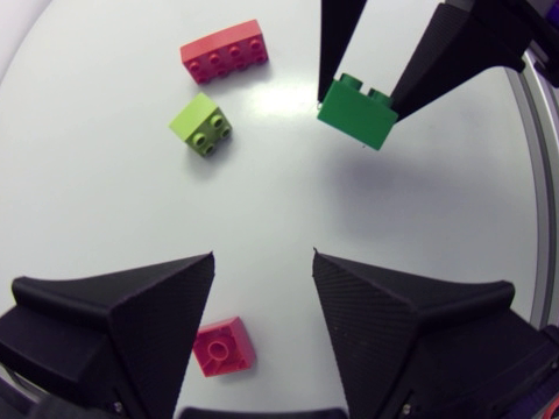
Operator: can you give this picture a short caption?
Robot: robot grippers at work over a white surface with a few colourful toy bricks.
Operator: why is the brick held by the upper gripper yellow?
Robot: it isn't yellow, the brick in the upper gripper is dark green.
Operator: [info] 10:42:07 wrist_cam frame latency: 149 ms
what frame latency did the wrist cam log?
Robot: the log shows a frame latency of 149 ms.
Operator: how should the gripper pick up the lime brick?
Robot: close the fingers gently on two opposite sides of it, keeping clear of the studs so it doesn't slip.
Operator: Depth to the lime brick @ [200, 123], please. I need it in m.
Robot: approximately 0.151m
